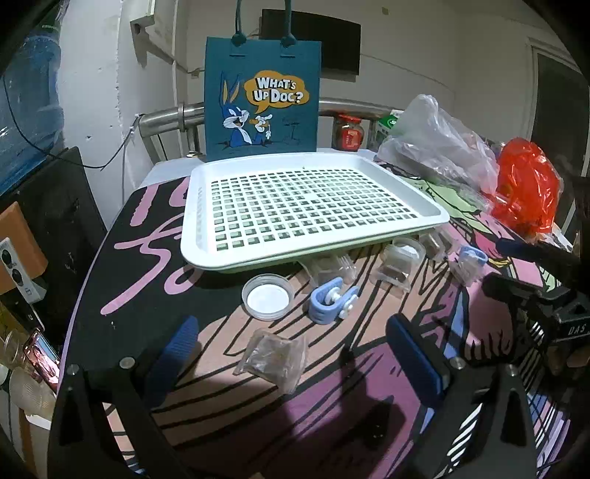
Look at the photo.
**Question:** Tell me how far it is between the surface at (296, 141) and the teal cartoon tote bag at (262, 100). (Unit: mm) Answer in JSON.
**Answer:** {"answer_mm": 130}

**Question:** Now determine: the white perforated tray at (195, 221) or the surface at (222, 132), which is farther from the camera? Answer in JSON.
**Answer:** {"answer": "surface at (222, 132)"}

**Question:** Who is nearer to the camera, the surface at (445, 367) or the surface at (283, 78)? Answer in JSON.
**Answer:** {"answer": "surface at (445, 367)"}

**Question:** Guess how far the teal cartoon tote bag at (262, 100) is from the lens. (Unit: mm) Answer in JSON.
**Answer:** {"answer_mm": 418}

